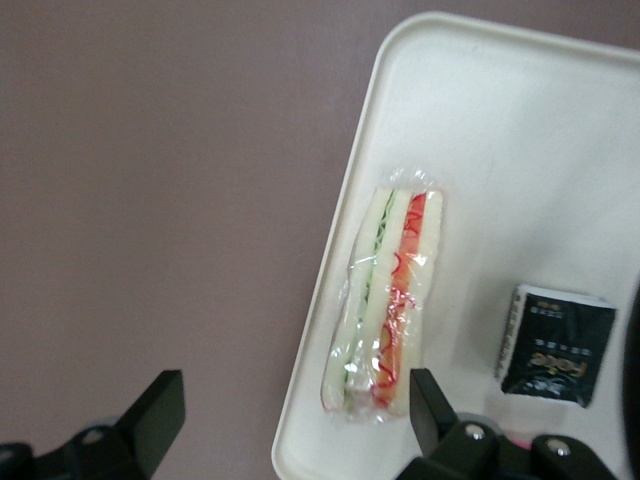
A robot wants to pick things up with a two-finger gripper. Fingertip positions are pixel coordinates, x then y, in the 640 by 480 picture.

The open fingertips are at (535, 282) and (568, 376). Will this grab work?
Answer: No

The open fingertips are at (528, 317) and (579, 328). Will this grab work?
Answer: No

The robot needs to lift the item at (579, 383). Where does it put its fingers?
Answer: [[490, 329], [610, 352]]

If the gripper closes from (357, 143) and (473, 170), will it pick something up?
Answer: No

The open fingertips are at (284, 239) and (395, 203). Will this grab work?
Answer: No

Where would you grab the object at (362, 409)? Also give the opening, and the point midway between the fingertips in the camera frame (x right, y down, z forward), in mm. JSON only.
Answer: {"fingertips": [[329, 283], [443, 308]], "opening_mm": 71, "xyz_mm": [38, 34, 239]}

